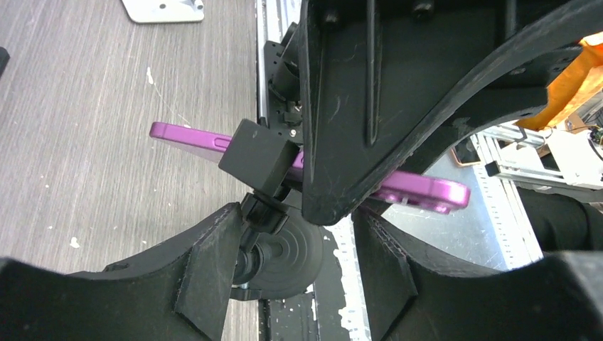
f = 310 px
pixel (x=124, y=172) camera depth = 13.9 inches
pixel (x=242, y=99) camera depth = 18.4 inches
pixel (x=109, y=196) camera depth = 13.2 inches
pixel (x=146, y=98) camera depth = 15.8 inches
pixel (x=65, y=143) camera depth = 13.4 inches
pixel (x=485, y=78) camera depth = 3.6 inches
distance camera to pixel (x=523, y=60) = 3.6 inches
